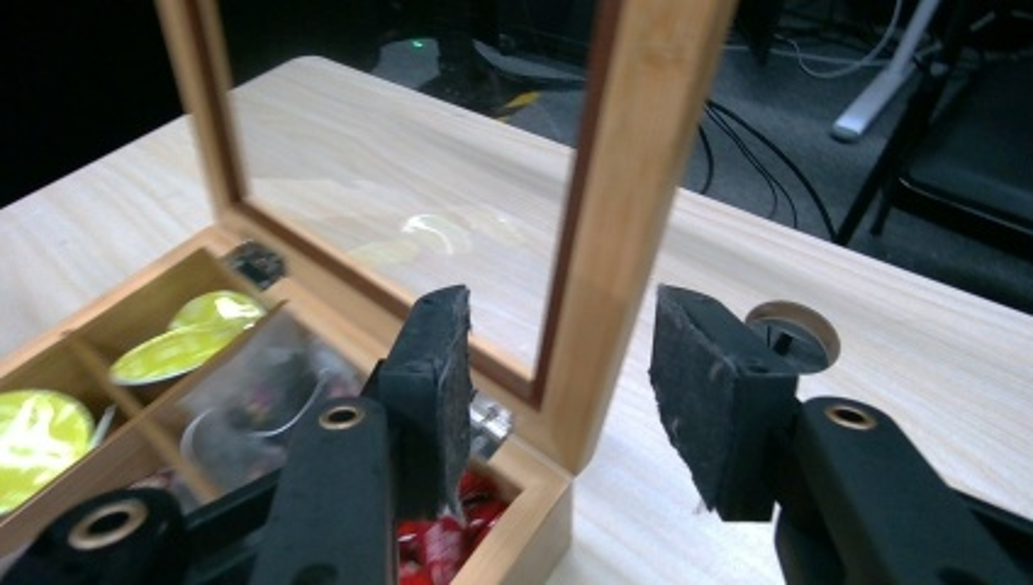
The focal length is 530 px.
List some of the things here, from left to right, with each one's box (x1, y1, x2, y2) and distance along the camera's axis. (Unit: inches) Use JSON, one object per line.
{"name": "red wrapped candy", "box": [419, 517, 465, 585], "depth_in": 7.0}
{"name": "red wrapped candy", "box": [458, 470, 499, 507], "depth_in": 7.5}
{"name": "red wrapped candy", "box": [465, 500, 507, 553], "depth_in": 7.6}
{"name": "black cable", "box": [775, 27, 899, 58], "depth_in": 71.2}
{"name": "black cable", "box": [775, 22, 872, 51], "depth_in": 71.2}
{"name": "black chair", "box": [836, 0, 1033, 244], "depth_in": 27.8}

